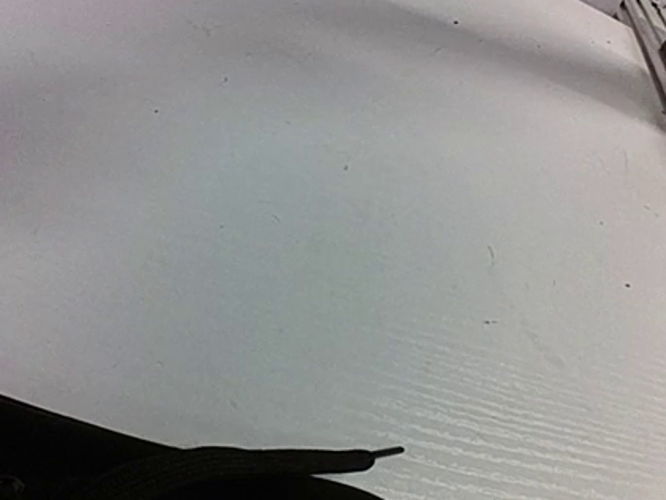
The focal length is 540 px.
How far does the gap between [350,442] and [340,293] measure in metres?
0.056

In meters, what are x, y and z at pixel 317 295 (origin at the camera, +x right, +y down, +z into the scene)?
(-0.006, 0.016, 0.197)

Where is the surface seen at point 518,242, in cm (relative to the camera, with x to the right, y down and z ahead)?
(8.4, -0.3, 23.6)

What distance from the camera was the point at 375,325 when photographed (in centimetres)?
19.5

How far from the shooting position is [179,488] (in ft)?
0.358

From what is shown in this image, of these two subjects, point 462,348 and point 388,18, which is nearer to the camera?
point 462,348

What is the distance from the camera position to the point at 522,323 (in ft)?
0.690

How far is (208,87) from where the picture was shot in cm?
25.0

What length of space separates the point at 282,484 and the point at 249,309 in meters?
0.078

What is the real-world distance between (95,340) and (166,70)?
14.7 centimetres

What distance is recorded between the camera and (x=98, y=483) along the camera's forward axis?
0.099m

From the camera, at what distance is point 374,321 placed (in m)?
0.195

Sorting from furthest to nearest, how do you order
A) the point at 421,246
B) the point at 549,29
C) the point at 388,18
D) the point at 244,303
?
the point at 549,29 > the point at 388,18 > the point at 421,246 > the point at 244,303

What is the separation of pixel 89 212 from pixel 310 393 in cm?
10.8

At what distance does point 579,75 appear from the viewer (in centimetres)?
35.5

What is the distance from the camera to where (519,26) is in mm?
376

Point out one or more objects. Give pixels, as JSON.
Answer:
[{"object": "flat lace", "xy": [252, 461]}]
